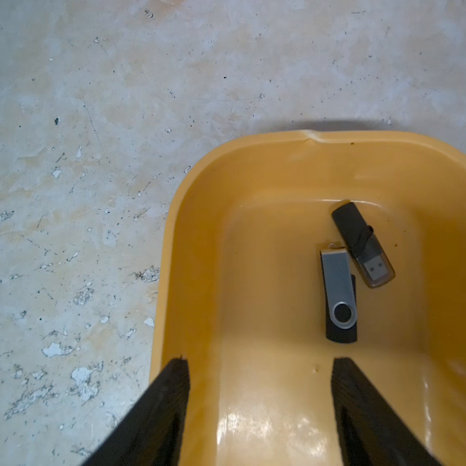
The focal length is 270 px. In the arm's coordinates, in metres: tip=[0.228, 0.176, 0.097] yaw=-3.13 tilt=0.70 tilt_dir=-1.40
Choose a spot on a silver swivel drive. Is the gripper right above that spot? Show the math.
Silver swivel drive: at (337, 293)
Where the gripper would land: (271, 335)
Gap right in the image ≈ 0.042 m
Gap up in the image ≈ 0.027 m
Image right, in the arm's axes = (cos(yaw), sin(yaw)) = (cos(-3.13), sin(-3.13)) = (-1.000, -0.012)
Image up, in the arm's axes = (-sin(yaw), cos(yaw)) = (0.012, -1.000)
Move = gap right × image right + gap up × image up = 0.042 × (-1.000, -0.012) + 0.027 × (0.012, -1.000) = (-0.042, -0.028) m
Goal = tip + move = (0.228, 0.176) + (-0.042, -0.028) = (0.186, 0.148) m
Length of the move = √((-0.042)² + (-0.028)²) = 0.050 m
Lined up (within 0.02 m)? 0.050 ≥ 0.02, so no
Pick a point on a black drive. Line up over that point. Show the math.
Black drive: at (360, 245)
Where the gripper would land: (271, 335)
Gap right in the image ≈ 0.059 m
Gap up in the image ≈ 0.055 m
Image right, in the arm's axes = (cos(yaw), sin(yaw)) = (cos(-3.13), sin(-3.13)) = (-1.000, -0.012)
Image up, in the arm's axes = (-sin(yaw), cos(yaw)) = (0.012, -1.000)
Move = gap right × image right + gap up × image up = 0.059 × (-1.000, -0.012) + 0.055 × (0.012, -1.000) = (-0.058, -0.056) m
Goal = tip + move = (0.228, 0.176) + (-0.058, -0.056) = (0.170, 0.120) m
Length of the move = √((-0.058)² + (-0.056)²) = 0.081 m
Already lined up (within 0.02 m)? 0.081 ≥ 0.02, so no
